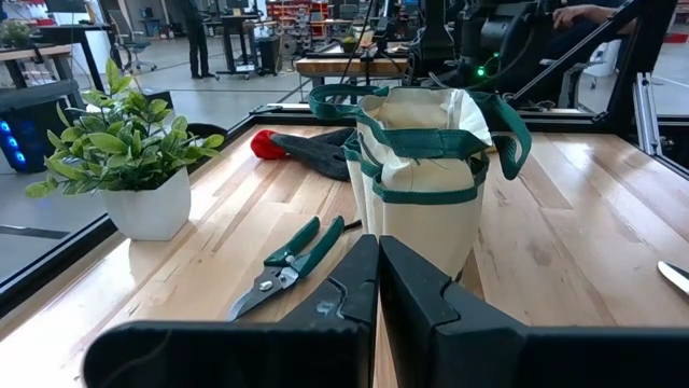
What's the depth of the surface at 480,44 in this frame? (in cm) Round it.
47 cm

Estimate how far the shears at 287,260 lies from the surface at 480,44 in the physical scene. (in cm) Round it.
38 cm

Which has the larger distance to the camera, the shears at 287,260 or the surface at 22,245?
The surface at 22,245

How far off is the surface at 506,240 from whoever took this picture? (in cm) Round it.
38 cm

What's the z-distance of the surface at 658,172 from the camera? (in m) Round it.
0.51 m

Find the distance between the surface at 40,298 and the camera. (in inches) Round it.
12 in

